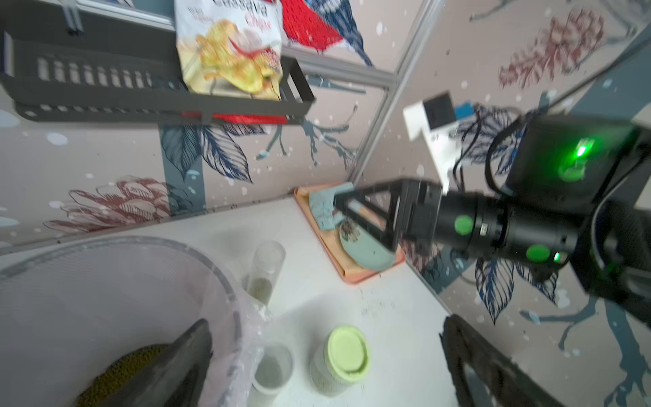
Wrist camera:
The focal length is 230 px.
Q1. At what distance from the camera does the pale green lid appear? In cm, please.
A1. 38.8cm.

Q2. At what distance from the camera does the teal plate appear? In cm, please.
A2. 72.7cm.

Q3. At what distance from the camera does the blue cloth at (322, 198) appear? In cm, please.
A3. 79.5cm.

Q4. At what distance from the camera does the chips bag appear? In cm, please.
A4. 36.2cm.

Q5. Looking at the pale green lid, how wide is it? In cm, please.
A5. 8.0cm.

